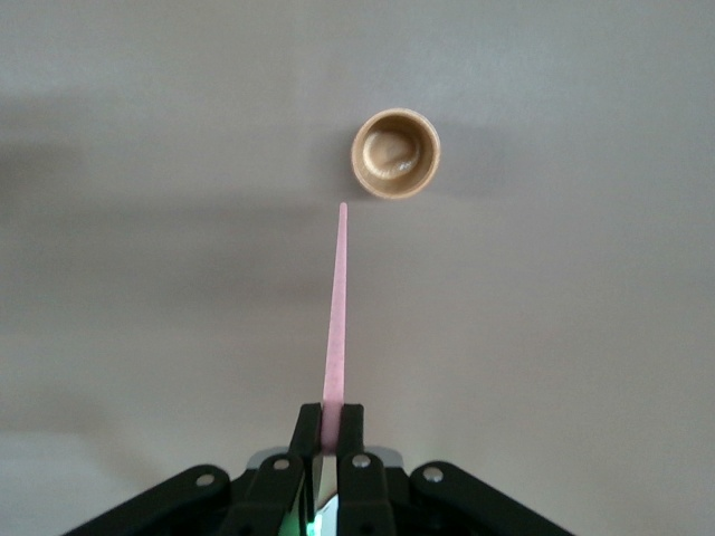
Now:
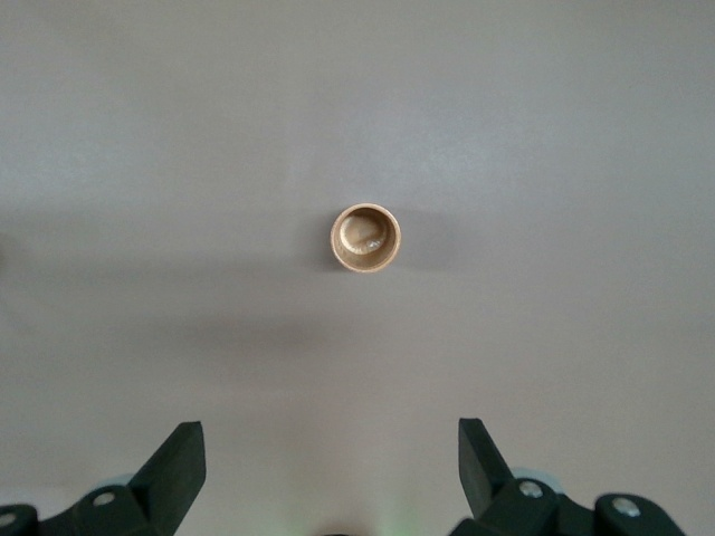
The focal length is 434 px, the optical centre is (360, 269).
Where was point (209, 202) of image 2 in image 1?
[207, 119]
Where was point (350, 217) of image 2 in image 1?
[375, 131]
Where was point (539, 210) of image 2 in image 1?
[611, 119]
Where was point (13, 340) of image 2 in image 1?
[7, 282]
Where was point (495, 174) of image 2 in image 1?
[558, 73]
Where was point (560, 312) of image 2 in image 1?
[627, 245]
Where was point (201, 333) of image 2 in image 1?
[208, 273]
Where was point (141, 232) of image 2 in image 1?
[131, 158]
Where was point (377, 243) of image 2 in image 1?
[408, 165]
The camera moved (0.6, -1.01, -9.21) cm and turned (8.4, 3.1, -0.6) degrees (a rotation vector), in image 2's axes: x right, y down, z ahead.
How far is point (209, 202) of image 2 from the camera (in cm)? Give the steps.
In image 1: (207, 119)
Lens distortion: small
With the camera's turn undone = (207, 119) rotated by (-8.4, -3.1, 0.6) degrees = (188, 183)
Disparity in x = 188 - 209 = -21 px
Pixels from centre = 188 - 360 = -172 px
Depth = (focal length × move right - pixels from centre × move ahead) / disparity = (434 × 0.6 - (-172) × (-9.21)) / (-21) = (260.4 - 1584.12) / (-21) = -1323.72 / (-21) = 63.0 cm
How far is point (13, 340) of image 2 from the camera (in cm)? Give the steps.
In image 1: (7, 282)
Lens distortion: small
With the camera's turn undone = (7, 282) rotated by (-8.4, -3.1, 0.6) degrees = (-40, 345)
Disparity in x = -40 - 13 = -53 px
Pixels from centre = -40 - 360 = -400 px
Depth = (focal length × move right - pixels from centre × move ahead) / disparity = (434 × 0.6 - (-400) × (-9.21)) / (-53) = (260.4 - 3684) / (-53) = -3423.6 / (-53) = 64.6 cm
